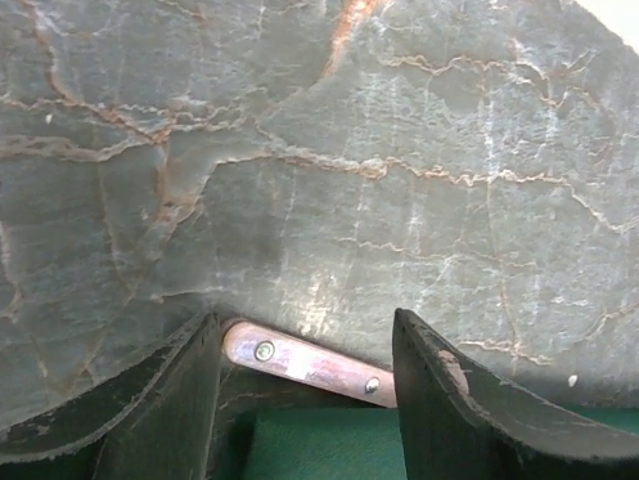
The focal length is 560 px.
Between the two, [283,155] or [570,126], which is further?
[570,126]

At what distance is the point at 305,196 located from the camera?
0.16 metres

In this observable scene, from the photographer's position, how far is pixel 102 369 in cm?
13.7

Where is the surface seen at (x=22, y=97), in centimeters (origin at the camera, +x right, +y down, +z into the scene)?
(-6.2, -3.0, 11.5)

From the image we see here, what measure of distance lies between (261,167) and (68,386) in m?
0.07

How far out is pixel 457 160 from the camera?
0.19m

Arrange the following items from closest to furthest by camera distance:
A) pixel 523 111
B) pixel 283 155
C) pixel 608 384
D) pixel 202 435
1. pixel 202 435
2. pixel 283 155
3. pixel 523 111
4. pixel 608 384

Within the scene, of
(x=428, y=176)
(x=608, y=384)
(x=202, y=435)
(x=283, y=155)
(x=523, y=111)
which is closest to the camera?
(x=202, y=435)

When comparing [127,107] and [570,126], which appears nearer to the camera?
[127,107]

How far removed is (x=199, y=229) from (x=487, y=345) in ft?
0.45

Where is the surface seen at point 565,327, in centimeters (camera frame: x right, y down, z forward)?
(11.3, 4.1, 25.7)

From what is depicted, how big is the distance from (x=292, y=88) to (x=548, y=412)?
10.4 centimetres

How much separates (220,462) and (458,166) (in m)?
0.12

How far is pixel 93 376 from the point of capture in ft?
0.45

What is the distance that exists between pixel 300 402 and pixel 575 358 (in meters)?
0.16

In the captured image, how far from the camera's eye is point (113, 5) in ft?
0.40

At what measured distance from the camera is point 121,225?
13.3cm

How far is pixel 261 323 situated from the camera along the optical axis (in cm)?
16.1

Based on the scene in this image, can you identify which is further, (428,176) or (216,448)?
(428,176)

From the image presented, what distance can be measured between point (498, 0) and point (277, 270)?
0.12 metres

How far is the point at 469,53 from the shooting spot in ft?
0.61

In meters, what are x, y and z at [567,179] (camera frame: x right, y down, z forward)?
(0.103, -0.025, 0.233)

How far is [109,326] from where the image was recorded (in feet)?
0.45
